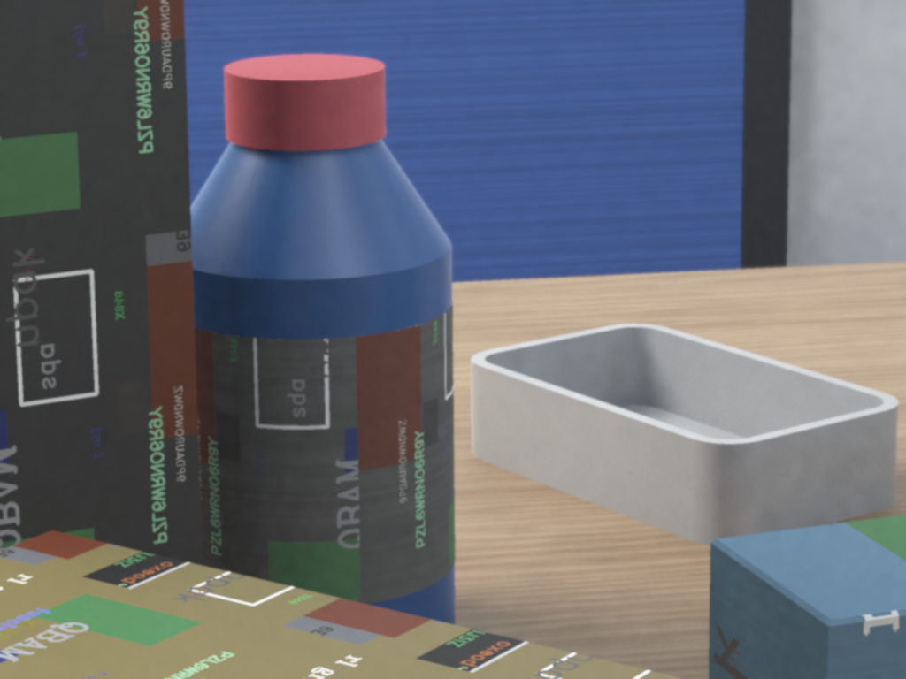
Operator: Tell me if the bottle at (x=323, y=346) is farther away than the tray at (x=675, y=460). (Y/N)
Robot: N
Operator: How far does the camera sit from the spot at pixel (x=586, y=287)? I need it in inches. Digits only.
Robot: 33.4
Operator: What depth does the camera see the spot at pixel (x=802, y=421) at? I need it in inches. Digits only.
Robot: 26.4
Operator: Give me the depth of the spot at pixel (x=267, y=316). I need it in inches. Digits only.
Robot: 20.8
